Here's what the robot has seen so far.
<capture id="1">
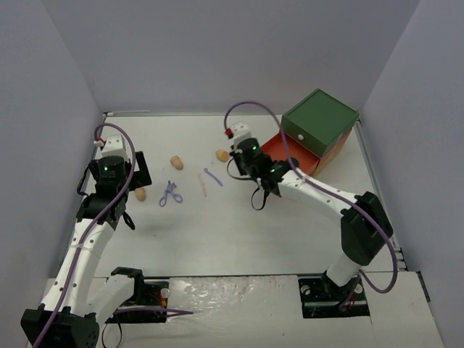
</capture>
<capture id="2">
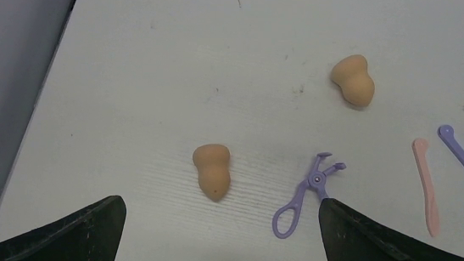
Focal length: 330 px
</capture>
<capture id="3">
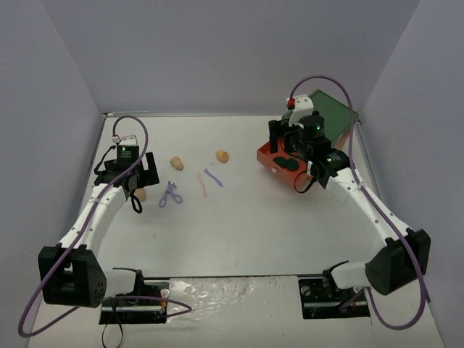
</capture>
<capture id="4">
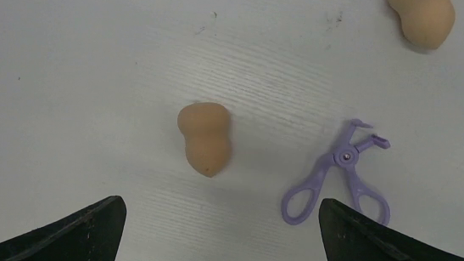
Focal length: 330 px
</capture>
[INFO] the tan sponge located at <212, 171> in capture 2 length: 6 cm.
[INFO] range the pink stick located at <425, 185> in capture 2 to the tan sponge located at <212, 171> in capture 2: 23 cm.
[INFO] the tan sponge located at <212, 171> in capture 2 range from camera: 33 cm.
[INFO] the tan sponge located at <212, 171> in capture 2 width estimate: 3 cm.
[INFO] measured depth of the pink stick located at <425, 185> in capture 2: 35 cm.
